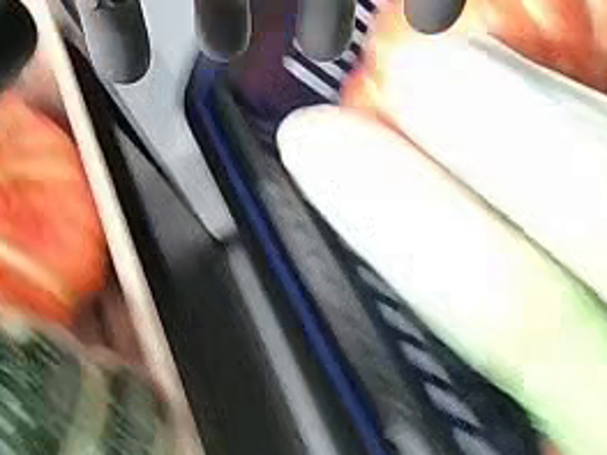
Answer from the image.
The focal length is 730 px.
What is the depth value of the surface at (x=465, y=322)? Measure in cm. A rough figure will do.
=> 40
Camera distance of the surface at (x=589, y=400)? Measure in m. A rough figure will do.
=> 0.38
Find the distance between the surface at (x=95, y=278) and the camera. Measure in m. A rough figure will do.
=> 0.41
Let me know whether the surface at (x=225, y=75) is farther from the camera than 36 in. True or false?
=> False.
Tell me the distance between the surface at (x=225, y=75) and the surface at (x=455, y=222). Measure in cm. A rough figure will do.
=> 20
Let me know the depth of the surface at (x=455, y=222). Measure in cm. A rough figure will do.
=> 41
